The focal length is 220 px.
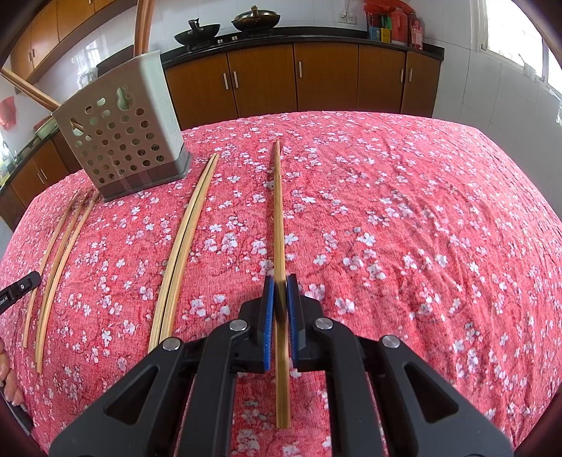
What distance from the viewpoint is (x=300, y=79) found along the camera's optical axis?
43.29 inches

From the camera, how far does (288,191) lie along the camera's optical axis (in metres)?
0.19

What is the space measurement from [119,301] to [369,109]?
1669 mm

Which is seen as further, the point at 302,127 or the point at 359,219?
the point at 302,127

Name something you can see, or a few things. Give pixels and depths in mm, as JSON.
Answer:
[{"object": "grey perforated utensil holder", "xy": [123, 130], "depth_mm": 160}, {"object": "chopstick", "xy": [278, 211], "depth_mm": 173}]

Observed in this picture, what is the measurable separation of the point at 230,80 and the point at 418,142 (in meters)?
1.20

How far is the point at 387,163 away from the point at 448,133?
0.759 feet

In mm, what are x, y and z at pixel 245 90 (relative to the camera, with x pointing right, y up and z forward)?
(-211, 836, 1110)

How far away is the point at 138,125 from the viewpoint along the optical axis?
0.535 ft

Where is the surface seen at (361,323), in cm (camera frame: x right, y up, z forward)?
(4.7, -5.5, 11.2)

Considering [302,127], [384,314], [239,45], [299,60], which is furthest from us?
[299,60]

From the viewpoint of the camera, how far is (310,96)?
1.20 metres

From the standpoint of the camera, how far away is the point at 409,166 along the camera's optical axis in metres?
0.21

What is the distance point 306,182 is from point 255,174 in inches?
2.09

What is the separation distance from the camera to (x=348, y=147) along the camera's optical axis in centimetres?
24.0

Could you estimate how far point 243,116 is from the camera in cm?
124.5

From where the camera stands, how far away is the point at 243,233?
16.4 cm

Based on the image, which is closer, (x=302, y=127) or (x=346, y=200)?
(x=346, y=200)
